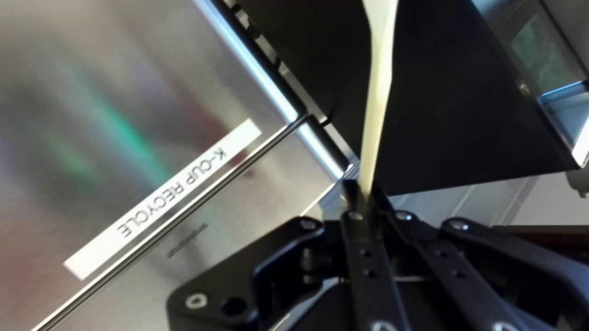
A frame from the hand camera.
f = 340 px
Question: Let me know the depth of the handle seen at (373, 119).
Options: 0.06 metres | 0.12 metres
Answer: 0.12 metres

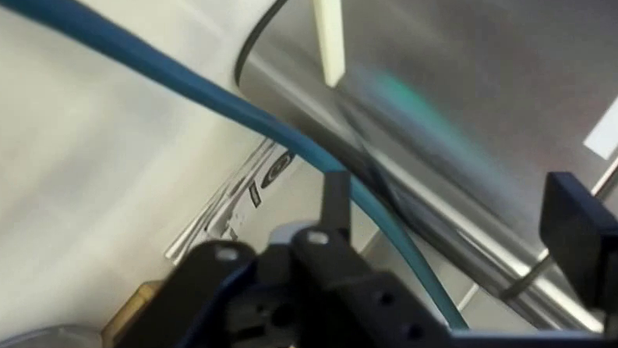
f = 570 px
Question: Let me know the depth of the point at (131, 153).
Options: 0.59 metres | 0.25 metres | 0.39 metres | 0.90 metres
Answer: 0.25 metres

